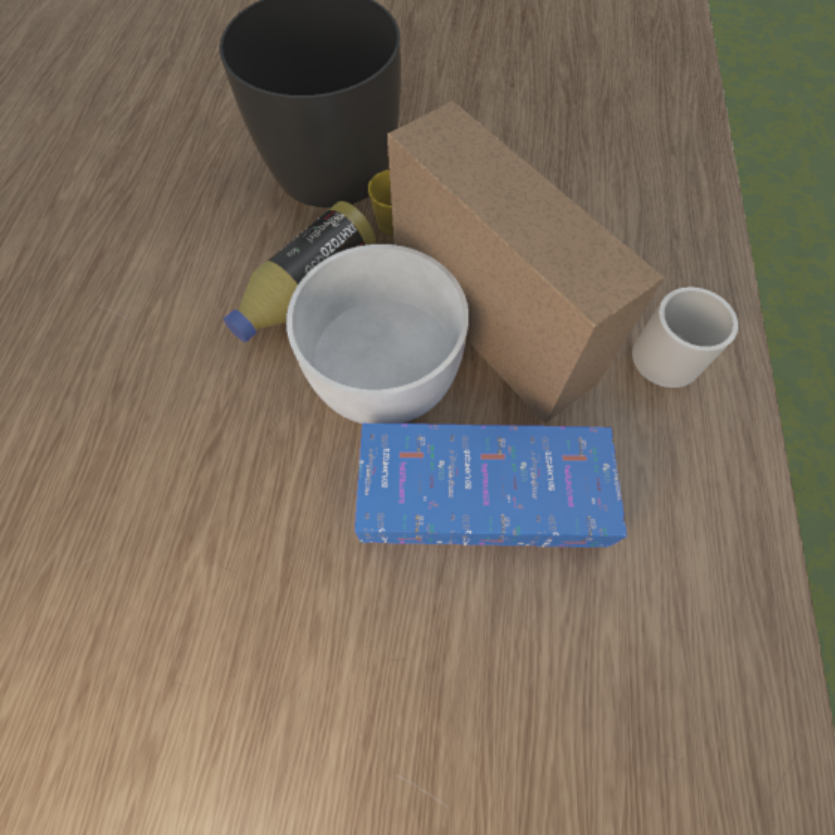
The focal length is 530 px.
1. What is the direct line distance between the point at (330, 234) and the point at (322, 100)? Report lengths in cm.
around 11 centimeters
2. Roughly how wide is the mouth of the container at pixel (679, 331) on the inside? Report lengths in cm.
around 6 centimeters
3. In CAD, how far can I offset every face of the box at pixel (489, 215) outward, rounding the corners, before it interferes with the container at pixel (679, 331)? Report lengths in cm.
around 5 centimeters
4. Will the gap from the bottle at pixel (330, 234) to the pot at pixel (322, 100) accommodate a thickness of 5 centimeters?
no
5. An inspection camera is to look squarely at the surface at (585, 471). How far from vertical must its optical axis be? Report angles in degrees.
around 0 deg
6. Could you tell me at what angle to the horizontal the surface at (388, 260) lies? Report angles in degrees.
around 89 deg
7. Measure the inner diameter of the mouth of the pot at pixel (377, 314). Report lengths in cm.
around 15 centimeters
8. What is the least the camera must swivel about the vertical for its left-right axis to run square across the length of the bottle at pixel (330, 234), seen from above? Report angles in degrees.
around 41 deg
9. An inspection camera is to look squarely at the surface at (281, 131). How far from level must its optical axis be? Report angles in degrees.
around 2 deg
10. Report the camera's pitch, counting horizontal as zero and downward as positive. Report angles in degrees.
around 65 deg
